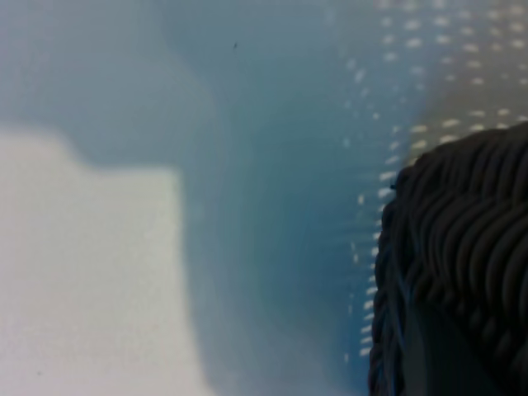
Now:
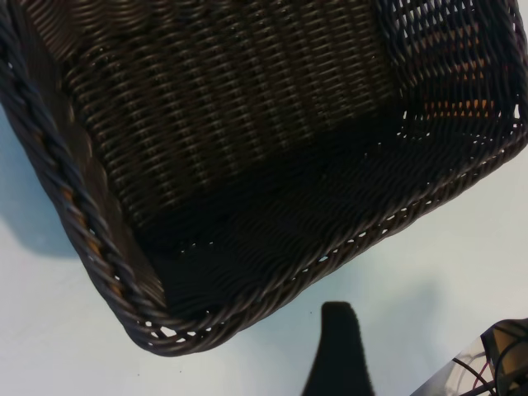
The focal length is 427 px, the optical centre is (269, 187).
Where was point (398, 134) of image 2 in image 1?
out of view
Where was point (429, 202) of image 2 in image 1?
out of view
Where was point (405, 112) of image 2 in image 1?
out of view
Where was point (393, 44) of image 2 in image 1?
out of view
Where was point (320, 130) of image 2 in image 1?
out of view
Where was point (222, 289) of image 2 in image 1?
out of view
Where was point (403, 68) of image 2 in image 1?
out of view
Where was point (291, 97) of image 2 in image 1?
out of view
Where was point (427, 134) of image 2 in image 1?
out of view
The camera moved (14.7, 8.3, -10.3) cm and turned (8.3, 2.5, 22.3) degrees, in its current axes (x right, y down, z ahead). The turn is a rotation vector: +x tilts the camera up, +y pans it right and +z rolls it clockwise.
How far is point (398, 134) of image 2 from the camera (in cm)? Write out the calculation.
In image 1: out of view, so can't triangulate
Depth ≈ 29.8 cm
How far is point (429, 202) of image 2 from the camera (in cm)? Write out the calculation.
In image 1: out of view, so can't triangulate
Depth ≈ 23.3 cm
